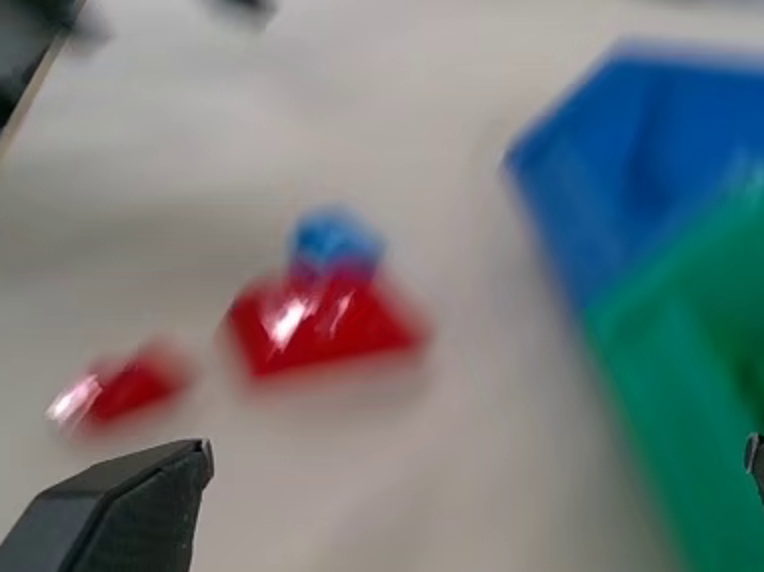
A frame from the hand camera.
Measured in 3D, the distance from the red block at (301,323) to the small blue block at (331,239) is 50 mm.
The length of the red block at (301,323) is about 60 mm.
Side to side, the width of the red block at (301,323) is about 29 mm.
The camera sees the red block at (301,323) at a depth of 260 mm.
